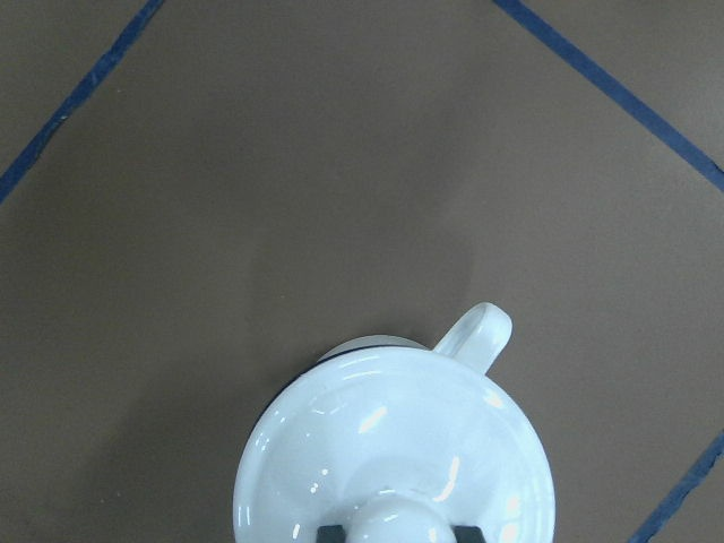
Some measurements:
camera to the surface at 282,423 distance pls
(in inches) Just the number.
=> 7.1
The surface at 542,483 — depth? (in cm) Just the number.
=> 18.4
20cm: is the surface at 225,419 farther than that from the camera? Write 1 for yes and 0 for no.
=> 1
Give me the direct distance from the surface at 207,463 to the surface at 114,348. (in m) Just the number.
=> 0.082
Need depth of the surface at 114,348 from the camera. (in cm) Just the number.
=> 29.4
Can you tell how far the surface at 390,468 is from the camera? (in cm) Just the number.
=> 17.1
